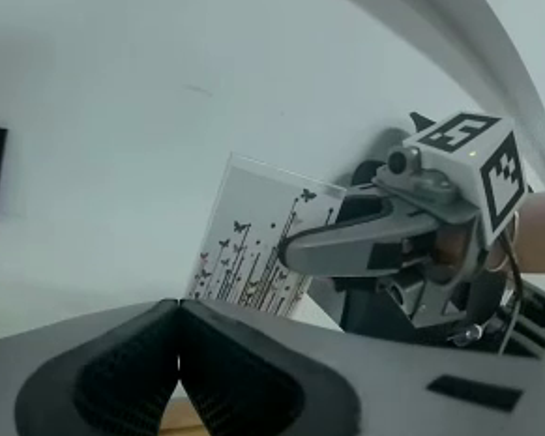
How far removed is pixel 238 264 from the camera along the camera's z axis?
189mm

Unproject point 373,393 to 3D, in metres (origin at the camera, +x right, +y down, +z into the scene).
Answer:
(0.021, 0.035, 0.055)

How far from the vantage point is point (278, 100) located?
1.666ft

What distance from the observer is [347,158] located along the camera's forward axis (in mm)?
654

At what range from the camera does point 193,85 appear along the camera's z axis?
0.41m

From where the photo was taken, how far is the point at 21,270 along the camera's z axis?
36.3 cm

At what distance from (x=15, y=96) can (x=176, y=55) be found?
0.27m

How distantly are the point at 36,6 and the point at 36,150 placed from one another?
228mm

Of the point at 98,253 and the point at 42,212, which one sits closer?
the point at 42,212

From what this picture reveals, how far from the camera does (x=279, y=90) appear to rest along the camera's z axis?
502 millimetres

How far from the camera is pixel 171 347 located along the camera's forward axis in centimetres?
10.2

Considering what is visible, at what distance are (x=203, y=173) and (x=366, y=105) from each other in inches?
16.06

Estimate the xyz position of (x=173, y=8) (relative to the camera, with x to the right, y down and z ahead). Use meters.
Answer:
(-0.137, -0.327, 0.345)

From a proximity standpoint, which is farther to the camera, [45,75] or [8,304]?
[8,304]

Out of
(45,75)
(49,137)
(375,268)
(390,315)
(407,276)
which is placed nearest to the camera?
(375,268)

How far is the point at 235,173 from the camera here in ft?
0.54

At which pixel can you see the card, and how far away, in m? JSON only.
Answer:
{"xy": [253, 244], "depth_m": 0.187}

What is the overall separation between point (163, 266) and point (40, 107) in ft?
1.18
